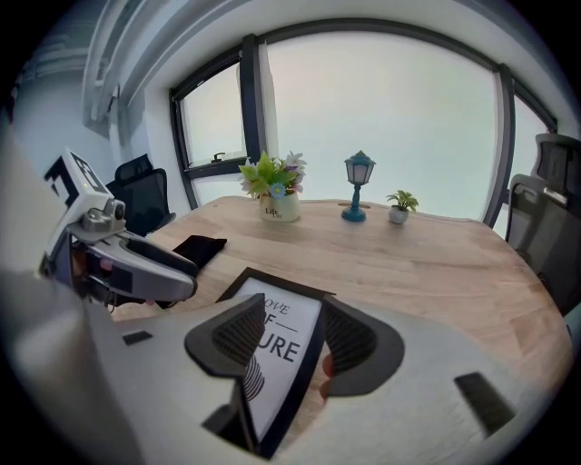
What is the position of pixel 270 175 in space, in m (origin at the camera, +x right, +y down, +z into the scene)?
(-0.056, -0.130, 0.321)

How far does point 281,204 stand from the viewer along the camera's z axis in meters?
0.356

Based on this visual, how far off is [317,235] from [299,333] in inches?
8.59

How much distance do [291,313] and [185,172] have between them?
5.007 feet

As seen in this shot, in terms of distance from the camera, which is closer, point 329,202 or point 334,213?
point 334,213

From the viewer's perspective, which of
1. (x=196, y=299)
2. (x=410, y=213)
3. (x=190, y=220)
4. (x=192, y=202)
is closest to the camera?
(x=196, y=299)

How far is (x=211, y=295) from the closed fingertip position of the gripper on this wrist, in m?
0.154

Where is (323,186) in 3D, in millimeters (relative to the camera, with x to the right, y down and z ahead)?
(192, -264, 825)

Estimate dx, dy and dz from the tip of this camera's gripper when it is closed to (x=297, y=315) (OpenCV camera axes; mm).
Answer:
(12, 55, 47)

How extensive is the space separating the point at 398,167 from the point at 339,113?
0.440m

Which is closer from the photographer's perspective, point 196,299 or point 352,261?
point 196,299

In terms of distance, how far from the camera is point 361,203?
0.485 metres

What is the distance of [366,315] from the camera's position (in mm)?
69

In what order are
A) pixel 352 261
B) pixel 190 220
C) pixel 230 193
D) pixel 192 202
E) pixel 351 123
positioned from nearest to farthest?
pixel 352 261 → pixel 190 220 → pixel 351 123 → pixel 230 193 → pixel 192 202

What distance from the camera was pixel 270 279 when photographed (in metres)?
0.203

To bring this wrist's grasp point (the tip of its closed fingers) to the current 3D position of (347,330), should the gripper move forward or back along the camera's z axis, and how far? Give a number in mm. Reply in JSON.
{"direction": "back", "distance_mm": 33}

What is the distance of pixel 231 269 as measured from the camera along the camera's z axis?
236 millimetres

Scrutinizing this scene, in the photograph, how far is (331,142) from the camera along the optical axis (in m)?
0.681

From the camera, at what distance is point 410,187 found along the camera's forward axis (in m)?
0.628

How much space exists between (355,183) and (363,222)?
11.3cm

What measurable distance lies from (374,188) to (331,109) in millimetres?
509

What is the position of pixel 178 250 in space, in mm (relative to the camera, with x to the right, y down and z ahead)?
(-289, 54, 283)

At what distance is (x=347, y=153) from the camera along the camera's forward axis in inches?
26.93

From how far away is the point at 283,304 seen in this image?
6.59 inches

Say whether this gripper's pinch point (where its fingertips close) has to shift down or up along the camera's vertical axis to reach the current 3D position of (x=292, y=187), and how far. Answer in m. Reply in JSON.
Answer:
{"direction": "up", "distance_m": 0.166}

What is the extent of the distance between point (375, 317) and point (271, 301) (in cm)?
14.0

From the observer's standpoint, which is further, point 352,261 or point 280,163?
point 280,163
